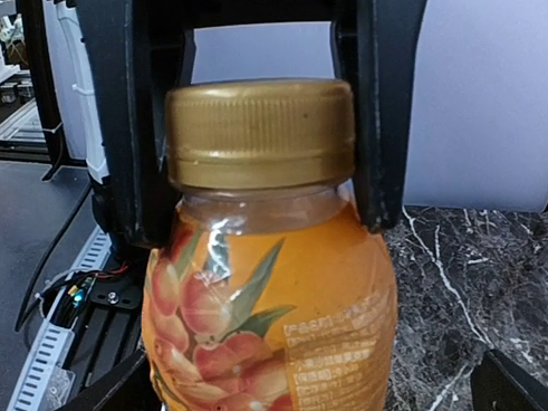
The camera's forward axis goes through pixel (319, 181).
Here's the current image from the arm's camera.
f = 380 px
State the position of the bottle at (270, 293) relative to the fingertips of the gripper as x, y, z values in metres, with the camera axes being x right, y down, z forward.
(-0.009, -0.033, -0.029)
